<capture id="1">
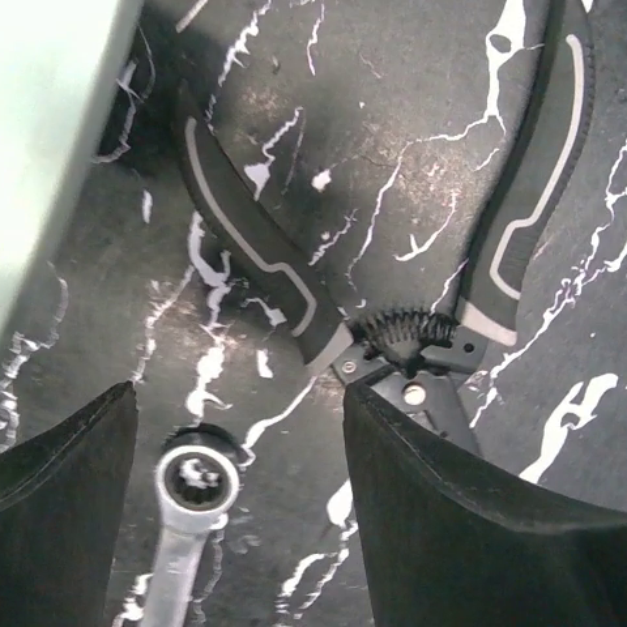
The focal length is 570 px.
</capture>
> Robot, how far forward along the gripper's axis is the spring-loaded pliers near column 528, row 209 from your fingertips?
2.1 inches
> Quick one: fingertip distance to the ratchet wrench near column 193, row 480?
3.5 inches
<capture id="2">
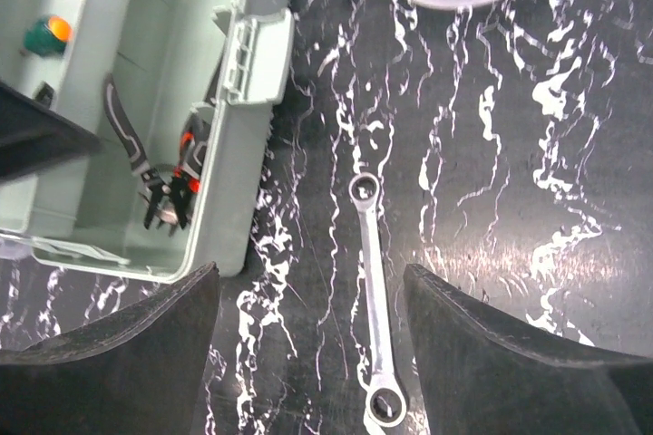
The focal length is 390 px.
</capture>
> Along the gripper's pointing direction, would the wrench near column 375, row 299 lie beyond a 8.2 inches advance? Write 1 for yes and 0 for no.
0
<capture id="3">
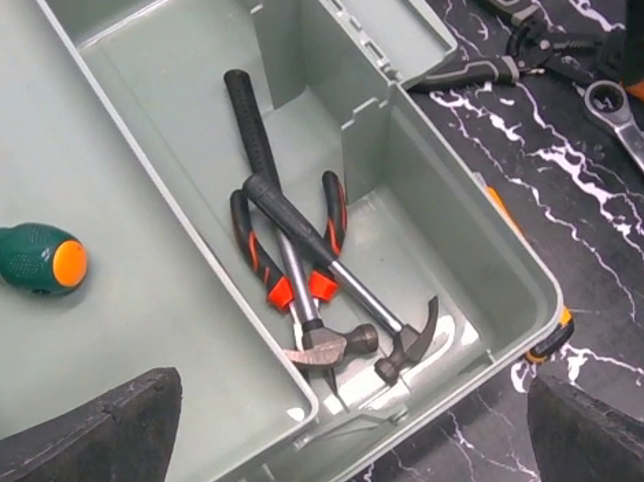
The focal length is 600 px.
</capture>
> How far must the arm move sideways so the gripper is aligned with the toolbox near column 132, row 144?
4.0 inches to the left
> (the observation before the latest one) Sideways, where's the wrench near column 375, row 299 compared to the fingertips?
2.6 inches to the right
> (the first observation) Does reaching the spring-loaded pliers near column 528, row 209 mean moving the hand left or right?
right
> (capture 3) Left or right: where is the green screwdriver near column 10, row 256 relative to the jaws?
left
